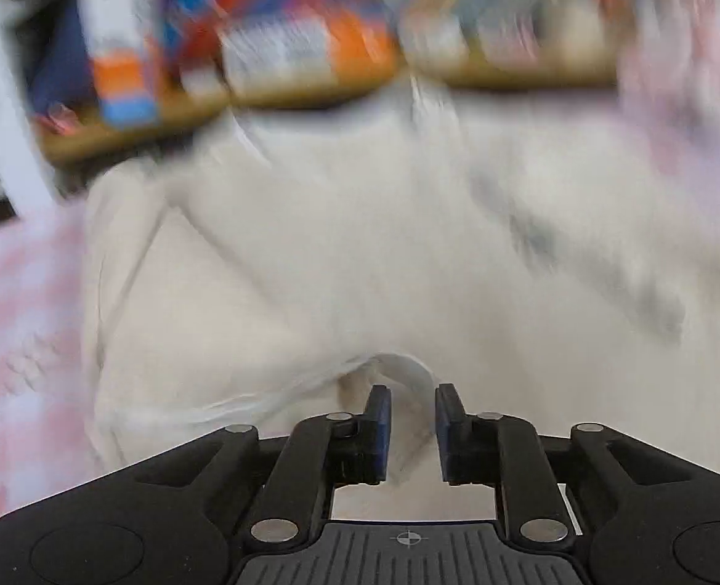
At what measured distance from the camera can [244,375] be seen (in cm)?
19.8

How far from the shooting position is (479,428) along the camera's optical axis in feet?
0.328

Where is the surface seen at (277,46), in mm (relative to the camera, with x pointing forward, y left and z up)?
(331, 71, 198)

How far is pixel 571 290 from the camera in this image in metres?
0.229

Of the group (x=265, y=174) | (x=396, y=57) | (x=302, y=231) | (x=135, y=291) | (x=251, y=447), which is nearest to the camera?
(x=251, y=447)

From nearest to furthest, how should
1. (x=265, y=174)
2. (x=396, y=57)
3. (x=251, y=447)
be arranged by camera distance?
(x=251, y=447) < (x=265, y=174) < (x=396, y=57)

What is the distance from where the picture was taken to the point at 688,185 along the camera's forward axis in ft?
1.007

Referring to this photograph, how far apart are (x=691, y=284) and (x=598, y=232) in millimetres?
70

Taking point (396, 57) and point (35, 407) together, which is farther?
point (396, 57)

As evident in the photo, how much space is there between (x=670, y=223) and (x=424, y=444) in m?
0.250

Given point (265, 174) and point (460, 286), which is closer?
point (460, 286)

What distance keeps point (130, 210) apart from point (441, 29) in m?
0.312

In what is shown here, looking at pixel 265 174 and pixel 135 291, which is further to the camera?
pixel 265 174

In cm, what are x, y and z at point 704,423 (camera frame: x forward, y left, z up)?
(16.8, -16.3, -6.5)

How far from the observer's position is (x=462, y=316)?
0.221m

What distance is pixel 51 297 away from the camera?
0.788 ft

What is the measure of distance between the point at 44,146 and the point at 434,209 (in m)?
0.312

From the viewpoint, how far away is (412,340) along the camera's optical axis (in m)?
0.212

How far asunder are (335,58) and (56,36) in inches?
10.21

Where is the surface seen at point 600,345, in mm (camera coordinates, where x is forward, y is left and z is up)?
(205, -119, -27)

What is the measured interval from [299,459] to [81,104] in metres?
0.386

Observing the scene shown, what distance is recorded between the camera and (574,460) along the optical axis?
0.082m

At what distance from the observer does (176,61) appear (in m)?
0.348
